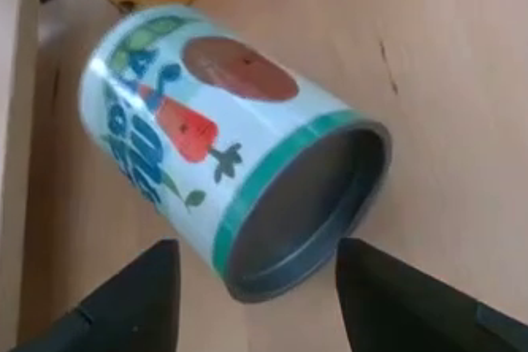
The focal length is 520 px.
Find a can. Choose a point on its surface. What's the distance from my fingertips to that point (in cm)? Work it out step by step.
Where the fingertips would meet: at (269, 267), depth ≈ 10.9 cm
Can: at (243, 149), depth ≈ 12.8 cm
Forward = object depth − fingertip depth = 12.8 − 10.9 = 1.9 cm
Right of the fingertips ≈ -0.5 cm
Down from the fingertips ≈ -2.6 cm
Straight-line distance = √(forward² + right² + down²) = √(1.9² + (-0.5)² + (-2.6)²) = 3.3 cm
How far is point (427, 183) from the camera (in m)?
0.17
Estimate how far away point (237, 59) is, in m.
0.15
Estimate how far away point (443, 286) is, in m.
0.08
